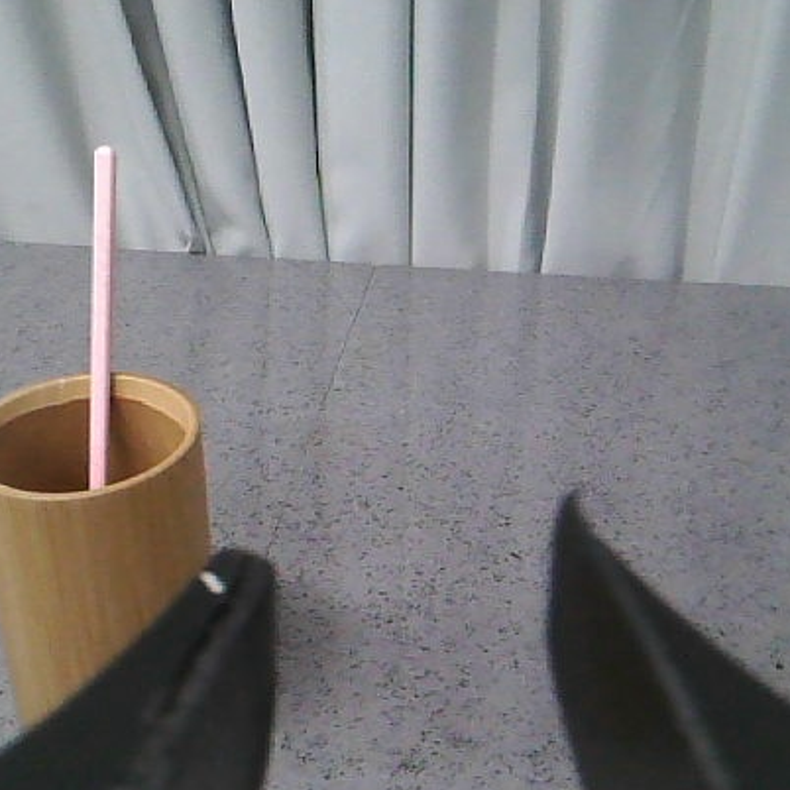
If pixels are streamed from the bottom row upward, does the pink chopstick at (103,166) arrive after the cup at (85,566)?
yes

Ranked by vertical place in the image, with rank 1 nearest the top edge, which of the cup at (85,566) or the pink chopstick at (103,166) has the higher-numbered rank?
the cup

